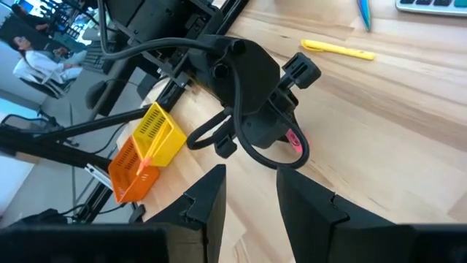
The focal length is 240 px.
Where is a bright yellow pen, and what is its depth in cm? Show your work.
Pixel: (315, 46)
Opposite edges: (301, 43), (375, 56)
Span in the image = √((375 − 301)² + (56 − 43)²) = 75 px
Physical span ≈ 13.1 cm
Depth = focal length × physical span / span in the image = 240 × 13.1 / 75 = 41.9 cm
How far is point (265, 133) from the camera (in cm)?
27.4
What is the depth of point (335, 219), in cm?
6.0
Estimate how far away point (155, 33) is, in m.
0.238
